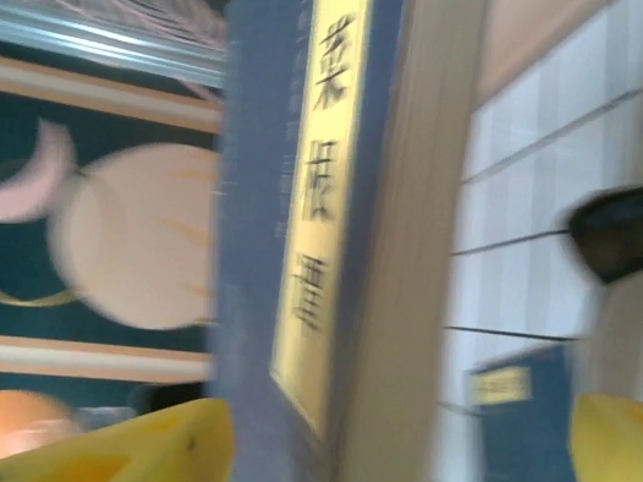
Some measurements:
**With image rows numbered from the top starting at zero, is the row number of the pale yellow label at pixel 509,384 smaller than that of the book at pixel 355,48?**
no

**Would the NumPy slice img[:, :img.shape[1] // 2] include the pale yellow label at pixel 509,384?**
no

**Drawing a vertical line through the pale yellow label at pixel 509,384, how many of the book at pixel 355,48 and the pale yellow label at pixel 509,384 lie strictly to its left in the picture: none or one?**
one

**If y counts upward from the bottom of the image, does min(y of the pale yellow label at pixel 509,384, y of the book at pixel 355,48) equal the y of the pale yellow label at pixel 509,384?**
yes

